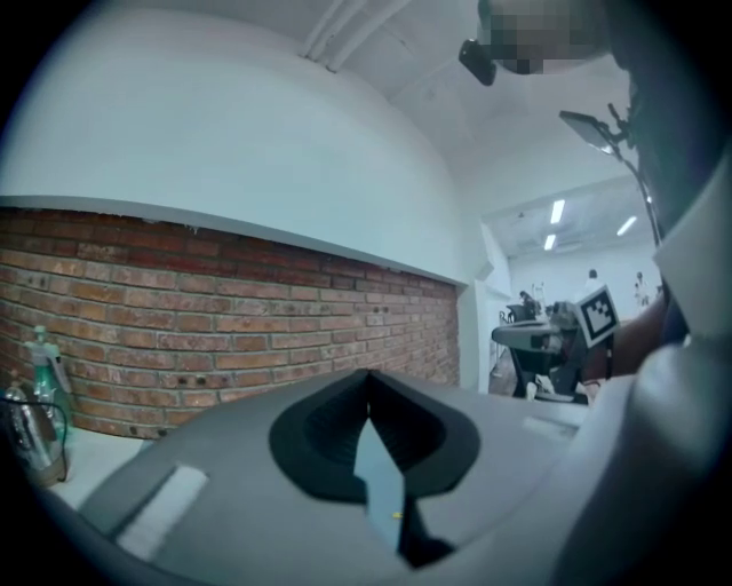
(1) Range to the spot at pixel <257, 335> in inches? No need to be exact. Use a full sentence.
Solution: The camera is separated from the spot at pixel <257, 335> by 19 inches.
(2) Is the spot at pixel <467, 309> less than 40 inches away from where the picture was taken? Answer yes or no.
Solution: No.
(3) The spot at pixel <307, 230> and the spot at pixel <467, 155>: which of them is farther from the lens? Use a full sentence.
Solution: Depth comparison of the spot at pixel <307, 230> and the spot at pixel <467, 155>: the farther is the spot at pixel <467, 155>.
